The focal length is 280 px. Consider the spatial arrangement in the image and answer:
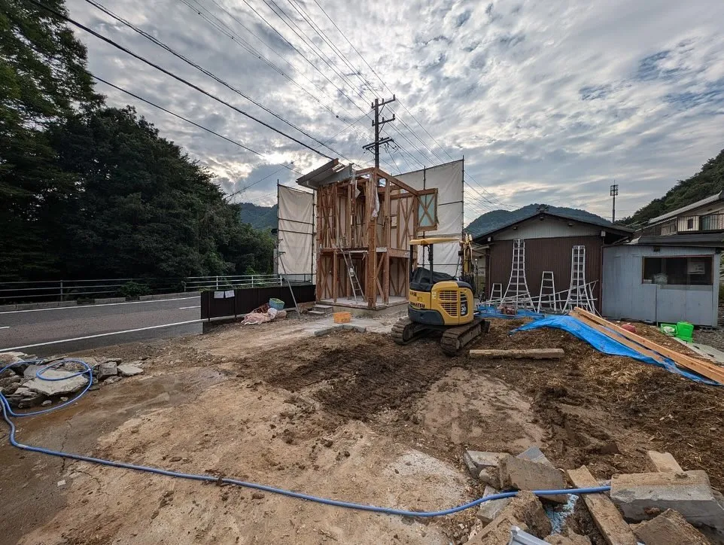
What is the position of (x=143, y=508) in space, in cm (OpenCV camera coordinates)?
(-177, 192, 228)

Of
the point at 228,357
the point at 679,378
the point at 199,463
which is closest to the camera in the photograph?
the point at 199,463

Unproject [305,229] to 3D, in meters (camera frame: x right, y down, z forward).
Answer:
(-2.90, -2.17, 14.36)

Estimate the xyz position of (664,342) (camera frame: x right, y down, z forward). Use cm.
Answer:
(730, 170, 677)

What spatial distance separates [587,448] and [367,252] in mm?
9452

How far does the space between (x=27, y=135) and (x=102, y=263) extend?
265 inches

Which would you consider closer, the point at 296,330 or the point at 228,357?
the point at 228,357

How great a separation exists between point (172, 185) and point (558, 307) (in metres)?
25.2

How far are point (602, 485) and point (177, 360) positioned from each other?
22.7 ft

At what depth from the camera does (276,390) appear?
4512 millimetres

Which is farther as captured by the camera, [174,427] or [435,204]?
[435,204]

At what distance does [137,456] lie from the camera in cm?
290

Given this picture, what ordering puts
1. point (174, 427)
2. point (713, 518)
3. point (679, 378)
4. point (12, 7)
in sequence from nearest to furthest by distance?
point (713, 518) → point (174, 427) → point (679, 378) → point (12, 7)

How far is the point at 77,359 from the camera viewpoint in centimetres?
505

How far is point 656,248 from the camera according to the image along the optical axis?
9898 millimetres

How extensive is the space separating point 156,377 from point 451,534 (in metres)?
5.34

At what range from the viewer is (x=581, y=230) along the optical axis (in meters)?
11.4

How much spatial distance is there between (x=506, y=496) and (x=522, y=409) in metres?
2.04

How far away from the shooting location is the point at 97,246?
1609 centimetres

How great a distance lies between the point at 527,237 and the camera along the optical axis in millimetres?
12523

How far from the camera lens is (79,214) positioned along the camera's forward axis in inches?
615

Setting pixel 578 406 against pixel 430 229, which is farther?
pixel 430 229

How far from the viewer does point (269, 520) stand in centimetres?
215
